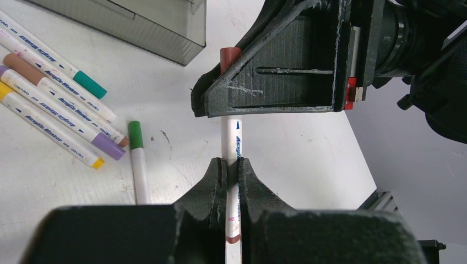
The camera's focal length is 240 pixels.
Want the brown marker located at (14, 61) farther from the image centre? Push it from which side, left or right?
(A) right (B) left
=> A
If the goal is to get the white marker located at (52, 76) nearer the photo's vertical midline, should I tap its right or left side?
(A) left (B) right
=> A
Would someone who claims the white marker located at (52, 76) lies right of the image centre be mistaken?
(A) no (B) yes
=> B
